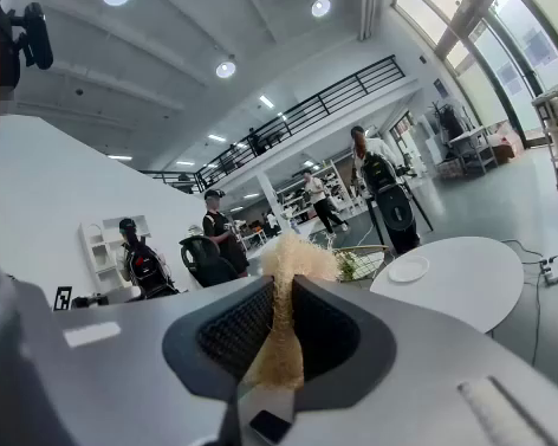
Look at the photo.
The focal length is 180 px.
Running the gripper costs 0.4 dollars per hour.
Query: Report the depth value at pixel column 195, row 227.
Result: approximately 3.60 m
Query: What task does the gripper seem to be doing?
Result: It seems to be picking up or moving a straw-coloured, brush-like object.
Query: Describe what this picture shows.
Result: A tilted wide-angle view shows a gripper holding a straw-coloured bristly object in a bright, high-ceilinged room with white tables, several people and a railed upper level.
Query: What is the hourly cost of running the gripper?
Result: Running the gripper costs 0.4 dollars per hour.
Query: is the plate at column 409, row 267 more distant from the lens than pixel column 203, row 104
Result: no
Query: How much further away from here is pixel column 291, row 110 than pixel column 350, row 312?
Result: approximately 4.49 m
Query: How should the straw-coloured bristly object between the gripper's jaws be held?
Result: Grip it firmly but gently around its narrow part so the bristles aren't crushed.
